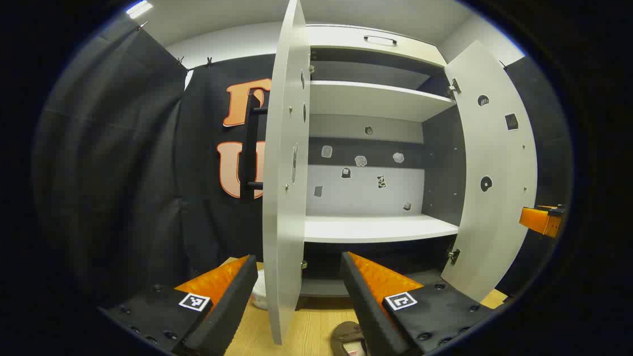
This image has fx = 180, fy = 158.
[request] What's the camera depth reading for pixel <330, 158>, in mm?
[reply] The depth is 759 millimeters.
[request] Is pixel <412, 103> at less than 1400 millimeters from the camera?
[reply] Yes
[request] Looking at this photo, what's the depth of pixel <236, 158>, in mm?
[reply] I'd say 874 millimeters.
[request] distance from camera to pixel <157, 238>, in mm?
[reply] Maybe 605 millimeters.
